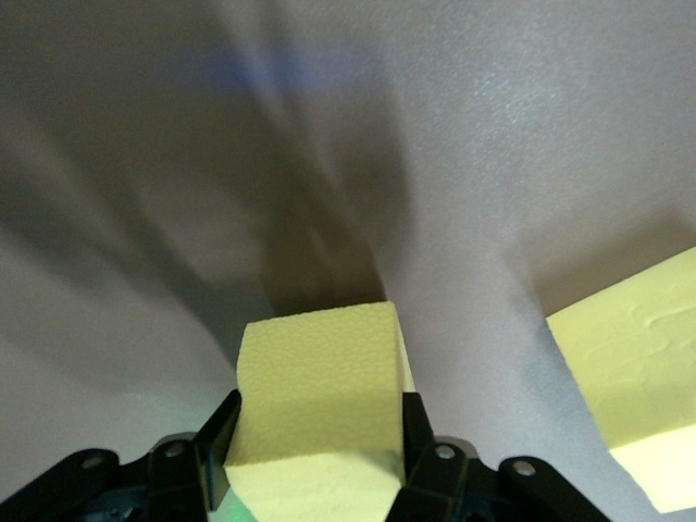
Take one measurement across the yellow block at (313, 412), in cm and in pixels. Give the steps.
Real span: about 5.0 cm
Endpoints: (241, 412), (400, 412)
Span in the image = 400 - 241 = 159 px
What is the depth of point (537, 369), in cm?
19.7
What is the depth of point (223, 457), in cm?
12.8
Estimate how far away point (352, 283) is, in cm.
16.5
